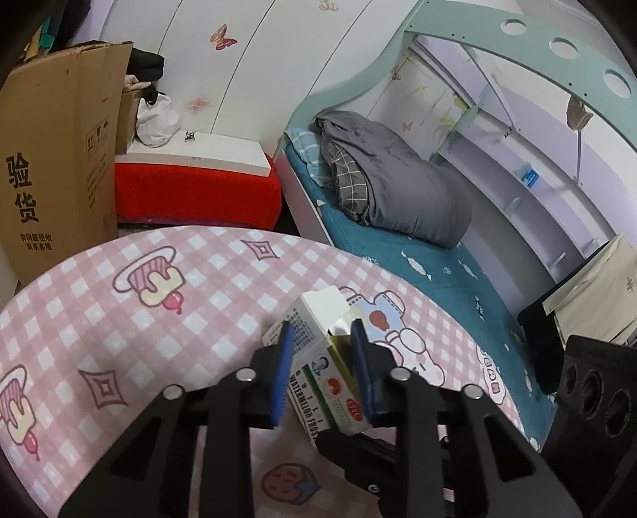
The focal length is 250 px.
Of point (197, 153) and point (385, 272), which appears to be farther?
point (197, 153)

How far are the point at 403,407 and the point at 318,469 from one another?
83 mm

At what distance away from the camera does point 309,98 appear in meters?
1.030

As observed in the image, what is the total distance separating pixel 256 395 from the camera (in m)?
0.070

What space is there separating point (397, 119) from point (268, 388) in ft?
5.283

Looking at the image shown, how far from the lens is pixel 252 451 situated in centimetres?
9.6

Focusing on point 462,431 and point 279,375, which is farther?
point 279,375

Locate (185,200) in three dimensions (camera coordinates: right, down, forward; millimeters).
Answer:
(-561, -274, 882)

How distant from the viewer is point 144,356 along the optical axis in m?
0.101

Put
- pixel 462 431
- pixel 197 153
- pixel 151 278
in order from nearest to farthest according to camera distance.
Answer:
pixel 462 431, pixel 151 278, pixel 197 153

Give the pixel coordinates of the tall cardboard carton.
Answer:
(59, 159)

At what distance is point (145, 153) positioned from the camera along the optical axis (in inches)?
26.55

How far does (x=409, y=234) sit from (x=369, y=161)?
0.383m

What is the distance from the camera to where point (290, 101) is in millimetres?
1022

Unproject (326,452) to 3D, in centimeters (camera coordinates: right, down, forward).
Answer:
(0.3, 8.7, 9.1)

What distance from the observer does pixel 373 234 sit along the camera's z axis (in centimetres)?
91.8

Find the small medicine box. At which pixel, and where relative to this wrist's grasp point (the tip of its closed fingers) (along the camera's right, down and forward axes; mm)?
(318,359), offset (-1, 11, -15)

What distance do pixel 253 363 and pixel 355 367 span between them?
0.136 ft

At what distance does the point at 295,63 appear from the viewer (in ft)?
2.820
